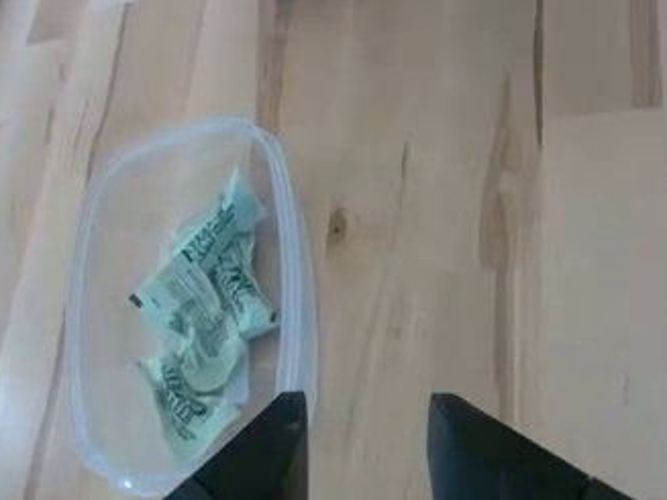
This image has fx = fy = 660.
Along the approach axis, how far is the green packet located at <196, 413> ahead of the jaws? Roughly 14.0cm.
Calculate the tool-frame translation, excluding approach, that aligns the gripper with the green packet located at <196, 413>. Move 5.6cm left and 7.7cm down.
